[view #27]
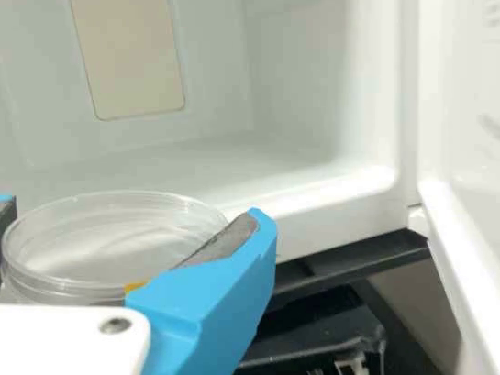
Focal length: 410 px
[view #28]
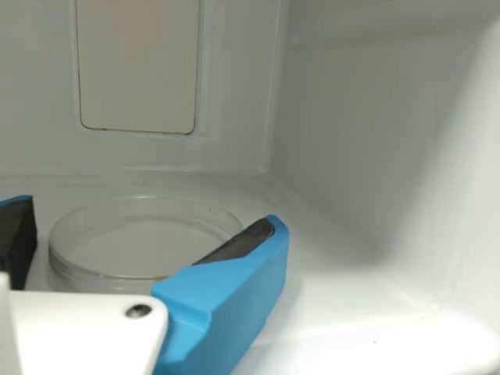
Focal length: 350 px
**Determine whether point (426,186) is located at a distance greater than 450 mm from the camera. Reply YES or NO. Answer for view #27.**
NO

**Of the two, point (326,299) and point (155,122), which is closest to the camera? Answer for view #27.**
point (326,299)

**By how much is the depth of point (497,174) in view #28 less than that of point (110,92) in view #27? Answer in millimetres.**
312

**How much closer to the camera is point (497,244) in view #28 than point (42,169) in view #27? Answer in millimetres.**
293

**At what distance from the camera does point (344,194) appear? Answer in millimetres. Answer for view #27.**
266

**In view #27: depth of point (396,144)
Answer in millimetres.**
261

